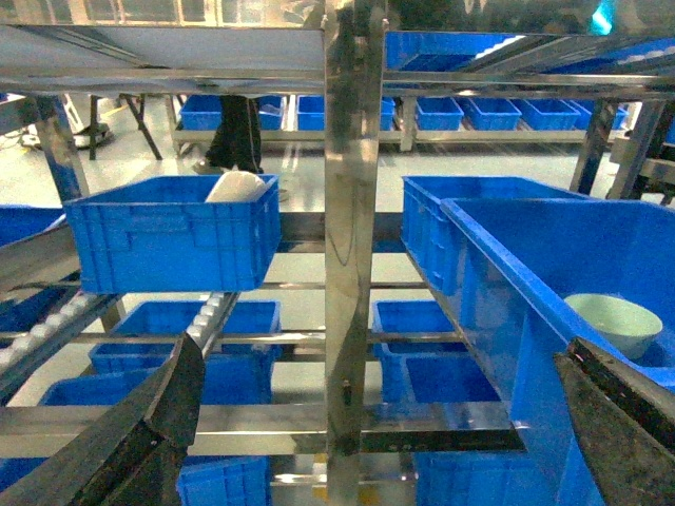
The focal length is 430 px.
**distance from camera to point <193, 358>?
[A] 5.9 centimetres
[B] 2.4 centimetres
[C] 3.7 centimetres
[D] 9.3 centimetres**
[D] 9.3 centimetres

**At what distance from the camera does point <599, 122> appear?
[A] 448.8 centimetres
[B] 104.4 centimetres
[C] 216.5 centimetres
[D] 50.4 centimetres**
[B] 104.4 centimetres

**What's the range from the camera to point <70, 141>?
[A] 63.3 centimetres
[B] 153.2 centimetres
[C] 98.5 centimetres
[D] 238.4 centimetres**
[C] 98.5 centimetres

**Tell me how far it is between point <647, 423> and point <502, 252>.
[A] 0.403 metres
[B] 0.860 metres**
[A] 0.403 metres

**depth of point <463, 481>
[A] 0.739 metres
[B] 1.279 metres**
[A] 0.739 metres

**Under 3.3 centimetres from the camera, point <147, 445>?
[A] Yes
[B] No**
[B] No

